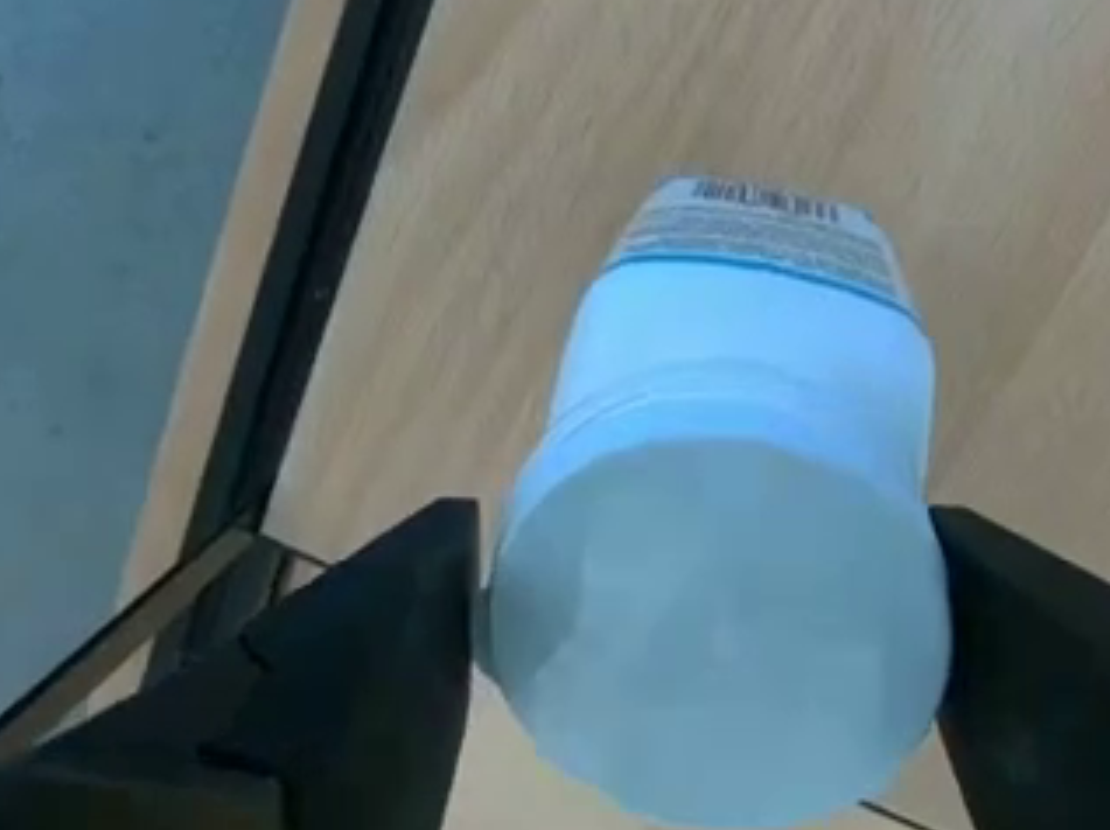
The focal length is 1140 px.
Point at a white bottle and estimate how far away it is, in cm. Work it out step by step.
Location: (719, 600)
Edge pixels: (527, 464), (941, 554)
Apparent span = √((941 - 527)² + (554 - 464)²) = 424 px
True span ≈ 3.3 cm
Depth = focal length · true span / apparent span = 1140 · 3.3 / 424 = 8.9 cm
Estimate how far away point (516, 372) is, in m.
0.193
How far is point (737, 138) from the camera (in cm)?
17.8
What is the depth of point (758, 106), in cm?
17.7
